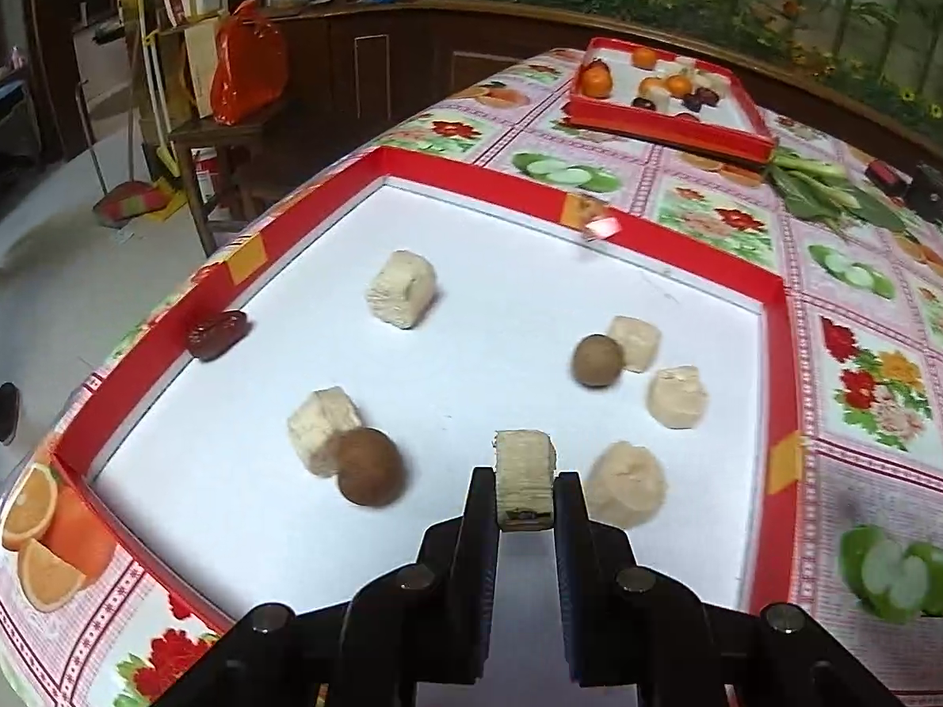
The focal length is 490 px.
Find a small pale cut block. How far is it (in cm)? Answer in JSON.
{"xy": [401, 291], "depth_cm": 20.0}
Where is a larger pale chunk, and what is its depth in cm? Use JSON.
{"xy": [326, 413], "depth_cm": 15.4}
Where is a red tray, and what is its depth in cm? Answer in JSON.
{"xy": [616, 116], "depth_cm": 41.1}
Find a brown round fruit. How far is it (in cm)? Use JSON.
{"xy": [370, 463], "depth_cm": 15.0}
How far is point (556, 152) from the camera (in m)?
0.38
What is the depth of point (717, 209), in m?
0.35
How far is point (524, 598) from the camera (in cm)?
14.8
